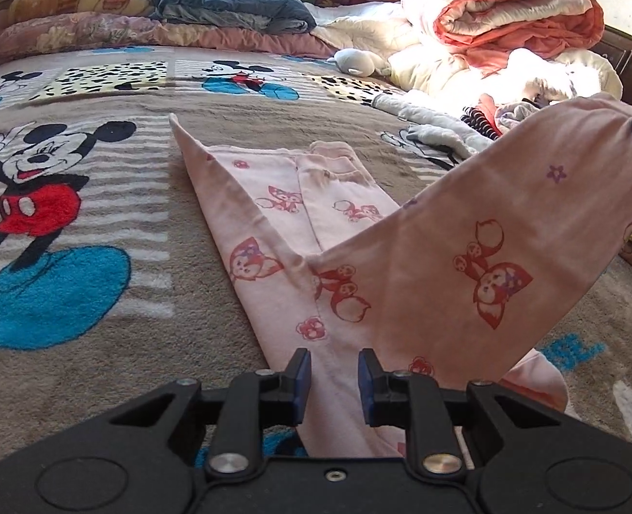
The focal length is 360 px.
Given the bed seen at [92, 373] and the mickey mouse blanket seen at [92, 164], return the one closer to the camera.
Should be the bed.
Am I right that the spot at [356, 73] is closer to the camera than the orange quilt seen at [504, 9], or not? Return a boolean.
false
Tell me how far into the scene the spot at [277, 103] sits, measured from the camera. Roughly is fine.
It's 0.55 m away.
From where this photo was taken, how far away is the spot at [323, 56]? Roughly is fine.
The depth is 1.12 m.
